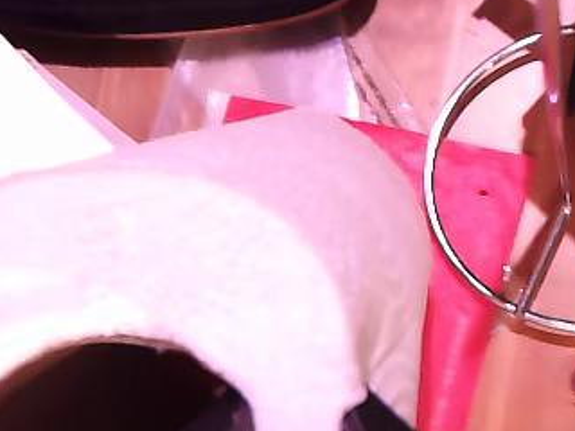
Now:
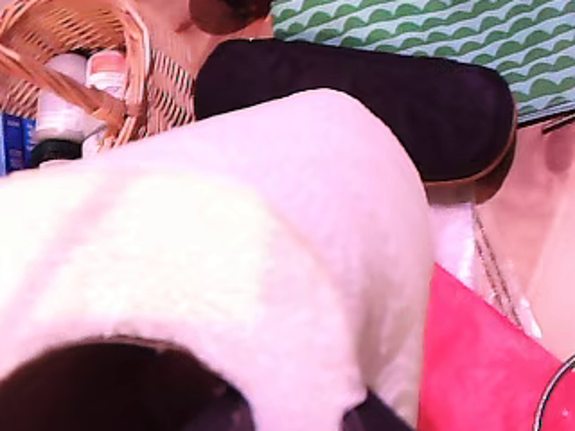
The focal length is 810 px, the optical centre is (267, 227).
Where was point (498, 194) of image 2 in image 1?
[374, 17]
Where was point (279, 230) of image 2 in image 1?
moved
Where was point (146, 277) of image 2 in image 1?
moved
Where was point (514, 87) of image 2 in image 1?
out of view
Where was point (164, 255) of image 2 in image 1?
moved
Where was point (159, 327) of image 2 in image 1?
moved
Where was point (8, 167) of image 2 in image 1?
out of view
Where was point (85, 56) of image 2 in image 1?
out of view
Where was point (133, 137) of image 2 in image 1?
out of view
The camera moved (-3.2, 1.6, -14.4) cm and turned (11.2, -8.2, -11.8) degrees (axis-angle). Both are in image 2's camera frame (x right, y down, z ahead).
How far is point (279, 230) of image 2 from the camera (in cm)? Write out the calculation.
Match in image 1: it moved, so can't triangulate
Depth ≈ 11.3 cm
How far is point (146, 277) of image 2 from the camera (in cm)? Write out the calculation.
Match in image 1: it moved, so can't triangulate
Depth ≈ 11.1 cm
